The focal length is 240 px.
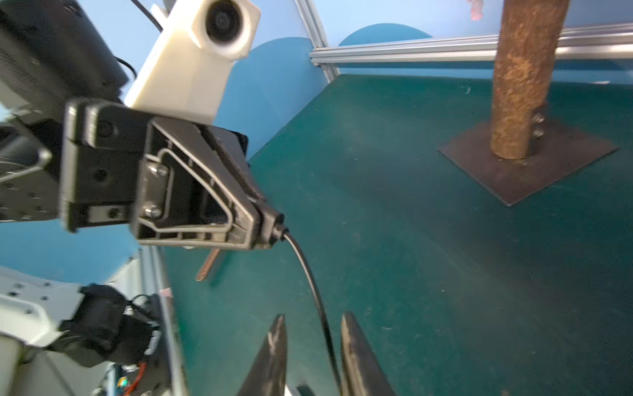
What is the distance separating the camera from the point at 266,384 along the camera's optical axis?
0.07 m

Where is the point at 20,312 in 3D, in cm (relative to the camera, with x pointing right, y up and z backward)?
(-35.9, -12.9, -28.8)

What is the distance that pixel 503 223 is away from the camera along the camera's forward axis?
318 millimetres

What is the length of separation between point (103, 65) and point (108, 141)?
0.08 meters

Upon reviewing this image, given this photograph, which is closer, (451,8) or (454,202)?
(454,202)

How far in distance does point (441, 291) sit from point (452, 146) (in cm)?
23.9

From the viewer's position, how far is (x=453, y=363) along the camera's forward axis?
0.842ft

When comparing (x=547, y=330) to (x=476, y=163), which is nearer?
(x=547, y=330)

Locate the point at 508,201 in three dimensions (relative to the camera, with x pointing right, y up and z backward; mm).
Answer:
(251, -3, -329)

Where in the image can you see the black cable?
(311, 282)

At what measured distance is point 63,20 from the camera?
0.438 feet

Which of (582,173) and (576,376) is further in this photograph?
(582,173)

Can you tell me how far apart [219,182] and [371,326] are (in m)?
0.27

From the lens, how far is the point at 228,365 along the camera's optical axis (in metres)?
0.36

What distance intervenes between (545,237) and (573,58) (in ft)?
0.80

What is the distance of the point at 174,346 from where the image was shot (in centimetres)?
41.6

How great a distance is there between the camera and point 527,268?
0.915 feet

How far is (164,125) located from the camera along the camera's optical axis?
0.12 m
